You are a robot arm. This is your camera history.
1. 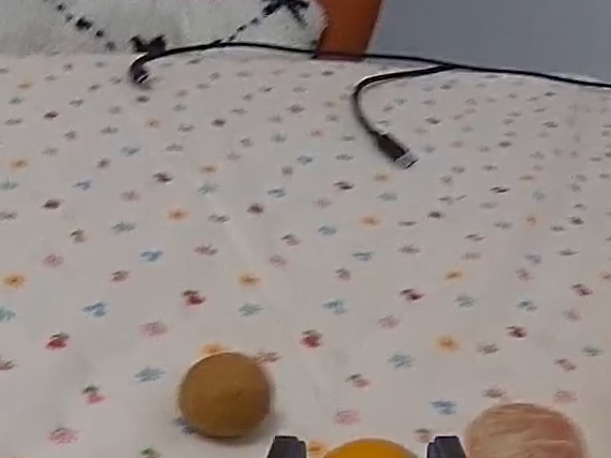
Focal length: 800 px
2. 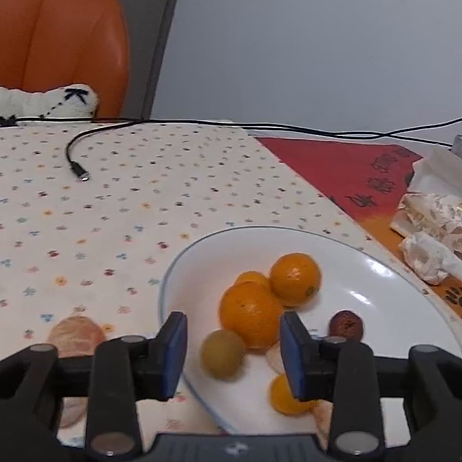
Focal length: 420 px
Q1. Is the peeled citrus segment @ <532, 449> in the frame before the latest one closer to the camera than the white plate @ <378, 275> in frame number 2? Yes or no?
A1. Yes

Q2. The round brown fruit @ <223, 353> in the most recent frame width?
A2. 2.5 cm

